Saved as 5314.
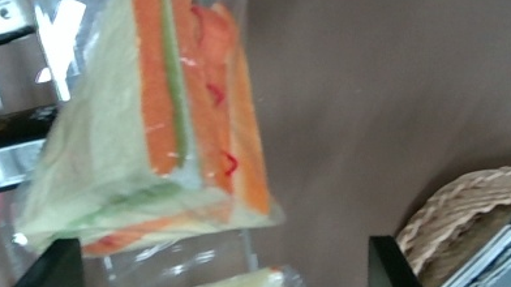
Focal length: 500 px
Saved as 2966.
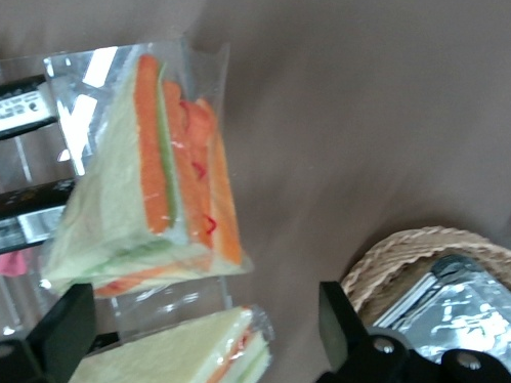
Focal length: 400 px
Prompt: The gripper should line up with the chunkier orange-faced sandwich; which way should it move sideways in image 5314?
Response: left

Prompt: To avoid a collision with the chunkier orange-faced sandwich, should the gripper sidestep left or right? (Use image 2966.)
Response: right

